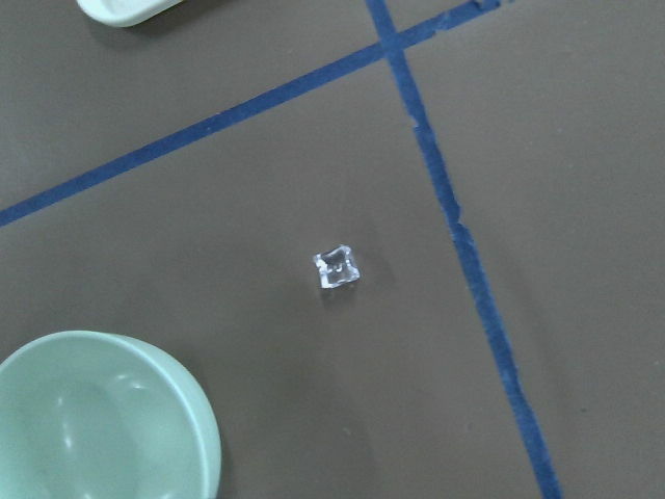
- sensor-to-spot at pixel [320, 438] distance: 26.6 centimeters
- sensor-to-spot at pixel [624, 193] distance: 23.9 centimeters
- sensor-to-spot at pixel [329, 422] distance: 26.5 centimeters
